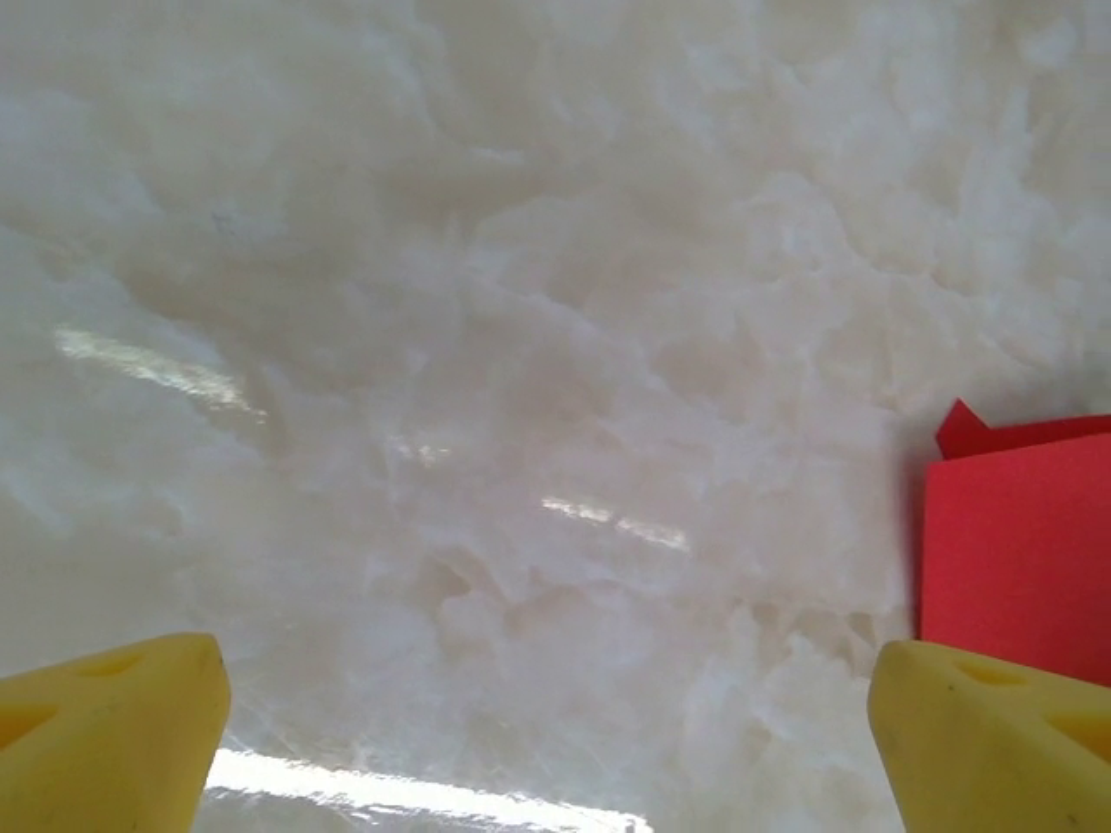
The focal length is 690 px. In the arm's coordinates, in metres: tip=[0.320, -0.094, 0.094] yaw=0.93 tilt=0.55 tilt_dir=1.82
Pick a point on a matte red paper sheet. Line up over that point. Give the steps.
Matte red paper sheet: at (1016, 547)
Spot straight below the gripper: (429, 547)
Offset right in the image ≈ 0.174 m
Offset up in the image ≈ -0.007 m
Image right, in the arm's axes = (cos(yaw), sin(yaw)) = (cos(0.93), sin(0.93)) = (0.598, 0.802)
Image up, in the arm's axes = (-sin(yaw), cos(yaw)) = (-0.802, 0.598)
Move = offset right × image right + offset up × image up = 0.174 × (0.598, 0.802) + (-0.007) × (-0.802, 0.598) = (0.110, 0.135) m
Target = tip + move = (0.320, -0.094) + (0.110, 0.135) = (0.430, 0.041) m
Distance to move = √(0.110² + 0.135²) = 0.174 m
Lined up before moving (within 0.02 m)? 0.174 ≥ 0.02, so no
